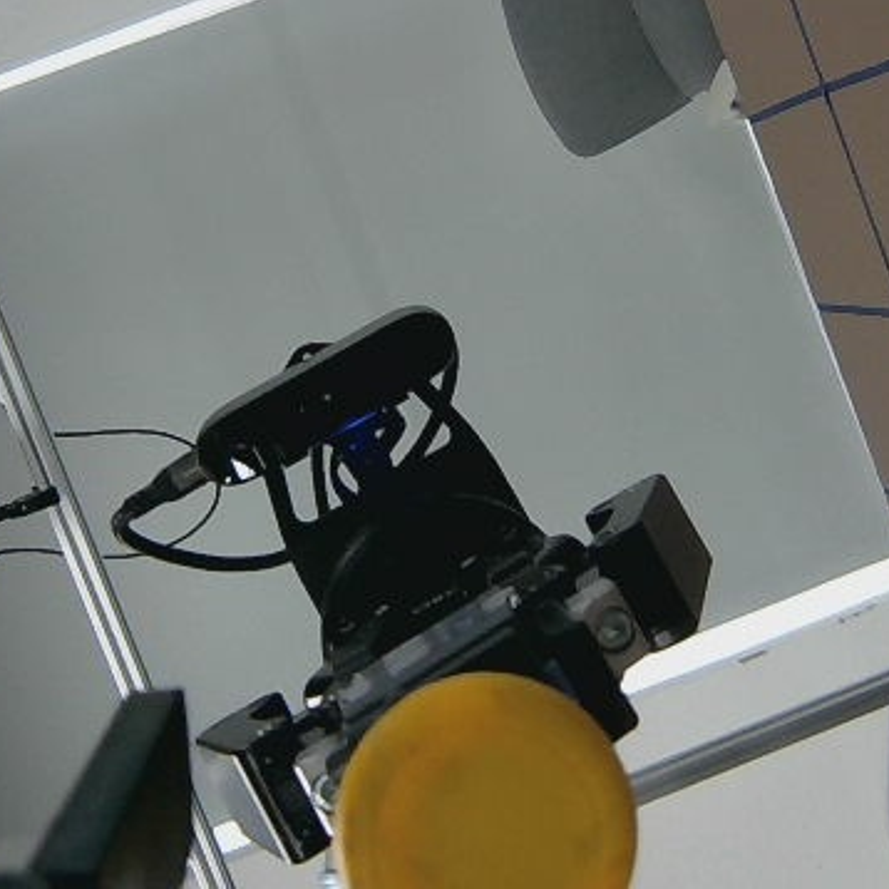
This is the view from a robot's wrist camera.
pre-approach TCP alignment for the yellow cap at (485,783) - 0.2 inches left, 1.1 inches down
remaining stroke from fingertips to the yellow cap at (485,783) - 1.3 inches
